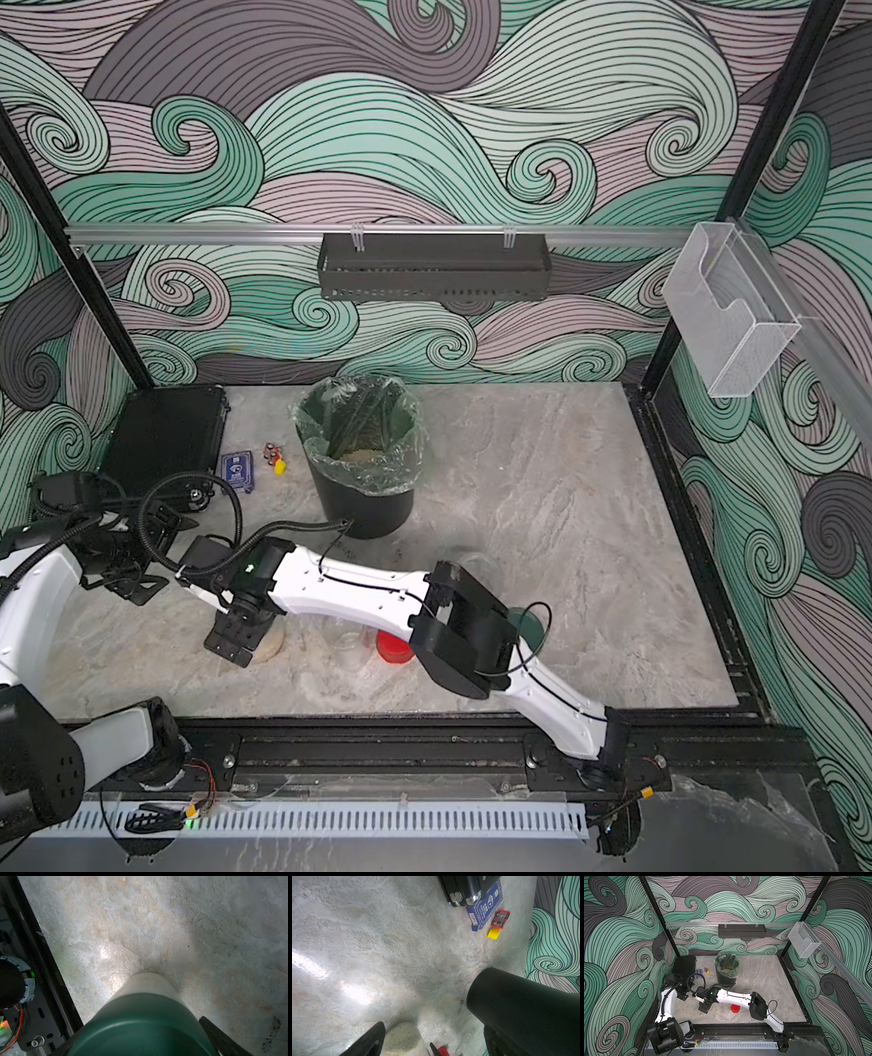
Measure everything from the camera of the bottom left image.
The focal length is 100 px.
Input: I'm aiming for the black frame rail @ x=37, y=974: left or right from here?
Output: Left
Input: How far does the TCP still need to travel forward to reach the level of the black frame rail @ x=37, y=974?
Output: Approximately 0.064 m
